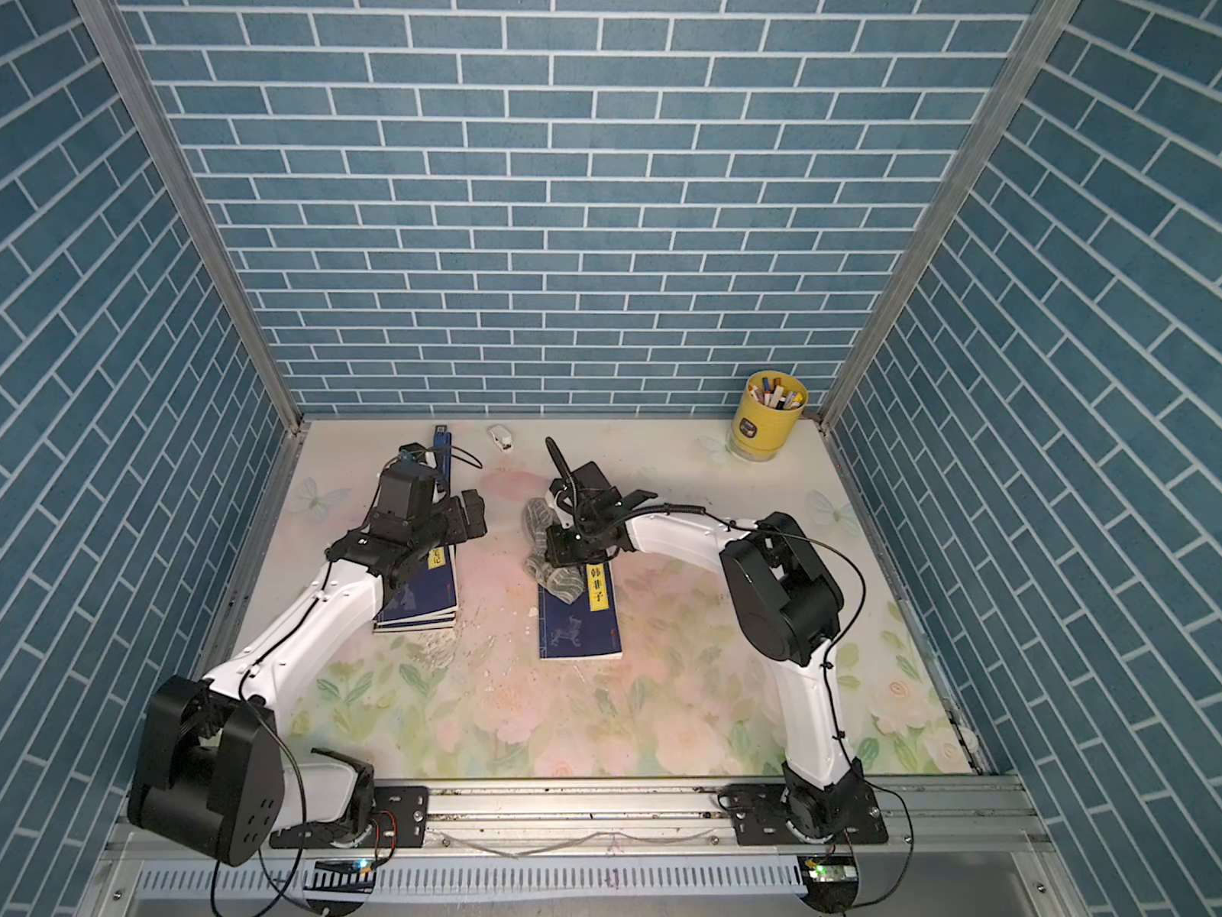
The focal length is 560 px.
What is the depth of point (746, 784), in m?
0.806
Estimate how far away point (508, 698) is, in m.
0.857
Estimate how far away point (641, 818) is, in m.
0.769
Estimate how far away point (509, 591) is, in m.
0.972
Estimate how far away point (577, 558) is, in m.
0.896
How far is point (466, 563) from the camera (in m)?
1.004
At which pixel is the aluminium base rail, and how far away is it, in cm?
(553, 850), 73.0 cm
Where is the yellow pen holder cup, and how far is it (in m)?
(766, 422), 1.087 m
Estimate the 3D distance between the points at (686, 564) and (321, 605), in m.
0.401
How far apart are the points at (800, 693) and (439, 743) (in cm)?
50.2
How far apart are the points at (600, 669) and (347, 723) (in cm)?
38.8
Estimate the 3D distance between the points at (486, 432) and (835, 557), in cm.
77.9
